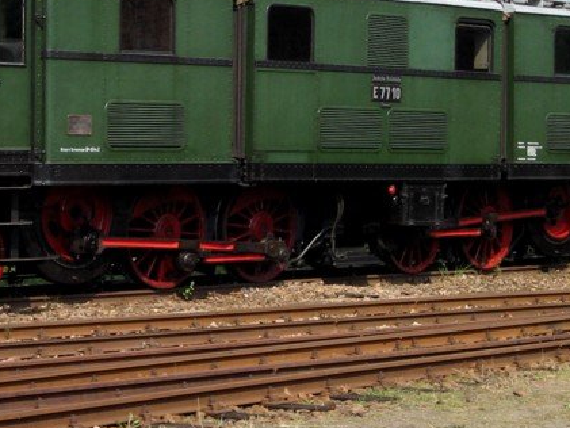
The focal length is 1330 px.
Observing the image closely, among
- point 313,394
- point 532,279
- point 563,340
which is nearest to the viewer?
point 313,394

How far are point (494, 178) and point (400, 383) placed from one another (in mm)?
8022

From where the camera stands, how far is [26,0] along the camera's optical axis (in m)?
13.9

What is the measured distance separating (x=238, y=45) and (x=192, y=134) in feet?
4.19

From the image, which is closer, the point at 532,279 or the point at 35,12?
the point at 35,12

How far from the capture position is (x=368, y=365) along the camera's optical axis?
36.1ft

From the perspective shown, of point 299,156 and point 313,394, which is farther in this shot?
point 299,156

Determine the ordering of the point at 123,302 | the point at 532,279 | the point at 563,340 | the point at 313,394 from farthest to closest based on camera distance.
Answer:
the point at 532,279 → the point at 123,302 → the point at 563,340 → the point at 313,394

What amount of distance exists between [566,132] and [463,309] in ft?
17.4

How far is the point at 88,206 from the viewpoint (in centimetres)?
1486

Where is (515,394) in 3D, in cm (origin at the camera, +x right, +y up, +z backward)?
(178, -139, -1044)

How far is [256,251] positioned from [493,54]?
4.66m

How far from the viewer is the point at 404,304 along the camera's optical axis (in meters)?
15.0

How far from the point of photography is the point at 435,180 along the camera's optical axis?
17.6m

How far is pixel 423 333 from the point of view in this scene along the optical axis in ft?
41.3

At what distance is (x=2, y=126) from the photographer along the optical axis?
1379 centimetres

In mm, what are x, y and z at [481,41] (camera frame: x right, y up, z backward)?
(2676, 2355, -18137)

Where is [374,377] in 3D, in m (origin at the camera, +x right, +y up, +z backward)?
(0.71, -1.29, -10.68)

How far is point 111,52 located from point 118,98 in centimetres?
51

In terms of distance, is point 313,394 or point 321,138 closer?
point 313,394

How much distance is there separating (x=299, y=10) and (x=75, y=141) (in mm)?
3453

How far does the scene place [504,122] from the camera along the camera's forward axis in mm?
18409

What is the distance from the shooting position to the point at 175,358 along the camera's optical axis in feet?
35.5
